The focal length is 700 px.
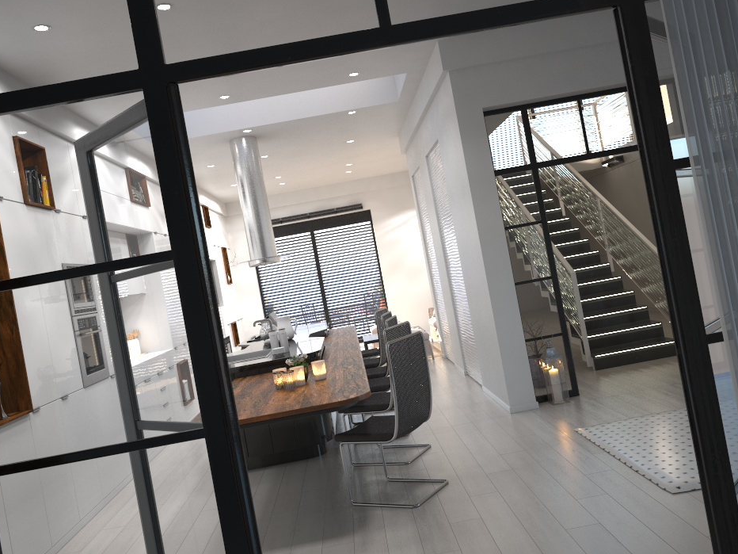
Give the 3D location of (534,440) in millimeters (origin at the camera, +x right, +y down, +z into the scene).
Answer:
(1230, 1216, 5279)

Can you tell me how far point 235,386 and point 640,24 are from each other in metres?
3.99

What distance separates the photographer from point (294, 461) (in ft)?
19.4

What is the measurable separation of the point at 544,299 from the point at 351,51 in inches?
190

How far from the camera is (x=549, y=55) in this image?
6.24 m

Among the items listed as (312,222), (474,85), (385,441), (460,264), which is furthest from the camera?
(312,222)

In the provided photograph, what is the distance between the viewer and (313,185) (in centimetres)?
1412

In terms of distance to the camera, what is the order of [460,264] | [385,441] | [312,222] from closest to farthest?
1. [385,441]
2. [460,264]
3. [312,222]

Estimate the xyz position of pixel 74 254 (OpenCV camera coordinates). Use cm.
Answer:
(-84, -6, 198)

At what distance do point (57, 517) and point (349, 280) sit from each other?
12971 mm

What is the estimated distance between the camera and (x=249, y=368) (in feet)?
18.9

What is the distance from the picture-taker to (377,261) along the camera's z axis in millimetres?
14792

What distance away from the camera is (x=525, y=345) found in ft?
20.5

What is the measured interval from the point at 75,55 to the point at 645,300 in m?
11.0

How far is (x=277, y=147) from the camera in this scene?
9.62 m

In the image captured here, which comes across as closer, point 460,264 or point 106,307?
point 106,307

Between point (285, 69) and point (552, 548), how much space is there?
4481mm

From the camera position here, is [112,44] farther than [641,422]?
No

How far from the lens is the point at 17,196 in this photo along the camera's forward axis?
1975mm

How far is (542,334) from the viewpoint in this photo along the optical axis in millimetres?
6447

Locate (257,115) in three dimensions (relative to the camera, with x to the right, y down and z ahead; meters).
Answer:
(-1.30, -1.88, 8.13)

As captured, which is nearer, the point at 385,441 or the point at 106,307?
the point at 106,307

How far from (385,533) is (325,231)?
11256 millimetres
